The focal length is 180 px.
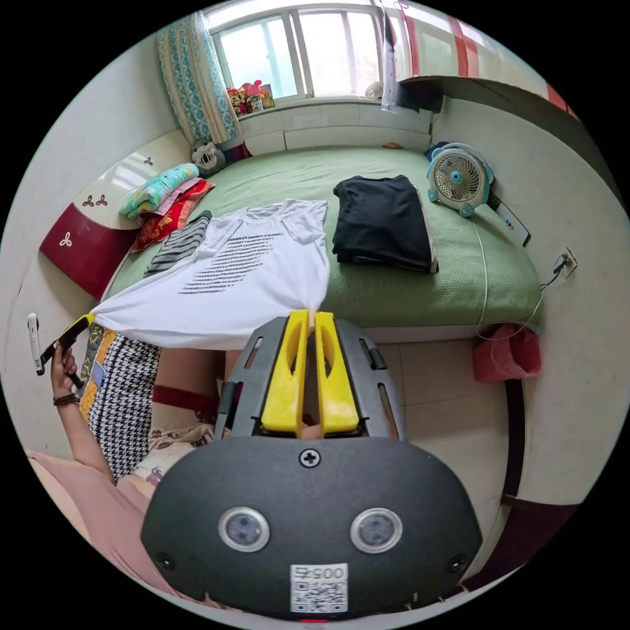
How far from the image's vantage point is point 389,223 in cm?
40.0

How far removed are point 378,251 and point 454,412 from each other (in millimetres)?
810

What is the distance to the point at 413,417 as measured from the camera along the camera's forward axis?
67.2 cm

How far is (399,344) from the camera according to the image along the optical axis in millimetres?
829

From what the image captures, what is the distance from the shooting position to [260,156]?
1.182 metres

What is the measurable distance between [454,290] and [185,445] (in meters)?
0.804

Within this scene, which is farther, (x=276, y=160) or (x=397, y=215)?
(x=276, y=160)

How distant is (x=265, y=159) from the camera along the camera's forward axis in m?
1.113

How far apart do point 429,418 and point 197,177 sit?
1.926 meters

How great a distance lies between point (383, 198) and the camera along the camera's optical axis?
1.447ft

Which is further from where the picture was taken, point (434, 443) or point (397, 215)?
point (434, 443)

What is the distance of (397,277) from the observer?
44.3cm

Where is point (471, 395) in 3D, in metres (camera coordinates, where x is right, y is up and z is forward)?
(0.749, -0.372, 0.659)

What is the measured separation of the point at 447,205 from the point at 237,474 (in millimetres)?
934

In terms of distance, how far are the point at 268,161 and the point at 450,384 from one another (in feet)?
6.080

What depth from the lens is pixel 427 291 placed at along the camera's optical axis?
1.419 ft

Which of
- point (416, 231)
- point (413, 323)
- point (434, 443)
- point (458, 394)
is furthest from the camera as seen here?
point (458, 394)

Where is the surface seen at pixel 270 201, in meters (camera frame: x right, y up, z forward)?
(-0.206, 0.516, 0.698)

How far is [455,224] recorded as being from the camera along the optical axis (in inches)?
20.35

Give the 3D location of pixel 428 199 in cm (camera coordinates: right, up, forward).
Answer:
(47.8, 51.6, 61.0)

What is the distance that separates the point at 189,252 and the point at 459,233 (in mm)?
984

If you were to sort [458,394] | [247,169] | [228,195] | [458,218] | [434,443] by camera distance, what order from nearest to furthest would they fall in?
[458,218], [434,443], [458,394], [228,195], [247,169]

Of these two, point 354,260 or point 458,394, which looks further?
point 458,394
